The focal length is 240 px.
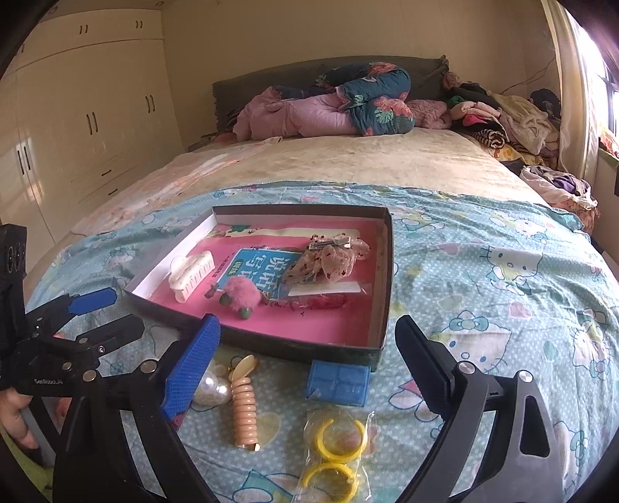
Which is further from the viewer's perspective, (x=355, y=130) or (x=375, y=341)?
(x=355, y=130)

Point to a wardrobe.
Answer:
(77,116)

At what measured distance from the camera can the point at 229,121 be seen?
183.7 cm

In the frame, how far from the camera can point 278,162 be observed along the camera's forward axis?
737 mm

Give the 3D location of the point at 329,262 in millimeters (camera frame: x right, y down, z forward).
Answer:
(22, 9, 240)

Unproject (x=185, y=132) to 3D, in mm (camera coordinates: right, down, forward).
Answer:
(-1488, -1483, 2347)

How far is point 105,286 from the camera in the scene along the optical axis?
0.298 meters

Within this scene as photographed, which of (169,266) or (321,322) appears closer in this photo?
(321,322)

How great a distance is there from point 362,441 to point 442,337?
0.109 meters

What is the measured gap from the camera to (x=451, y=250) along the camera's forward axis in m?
0.259

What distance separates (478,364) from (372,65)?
1.534 metres

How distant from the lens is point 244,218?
39.3 cm

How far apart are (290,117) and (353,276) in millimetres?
1152

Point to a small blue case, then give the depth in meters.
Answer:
[338,381], 0.145 meters

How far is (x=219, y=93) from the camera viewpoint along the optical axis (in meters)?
1.823

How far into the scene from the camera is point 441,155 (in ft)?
2.240

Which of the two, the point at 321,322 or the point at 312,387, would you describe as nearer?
the point at 312,387

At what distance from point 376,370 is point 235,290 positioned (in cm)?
14.6

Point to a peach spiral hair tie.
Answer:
(243, 402)

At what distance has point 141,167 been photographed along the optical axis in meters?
1.942
